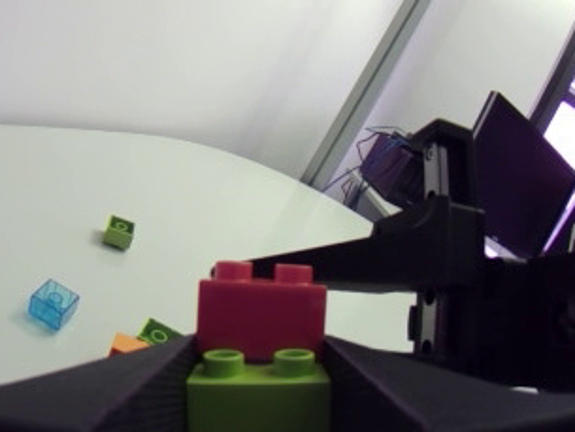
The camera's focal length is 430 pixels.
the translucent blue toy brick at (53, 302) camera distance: 32cm
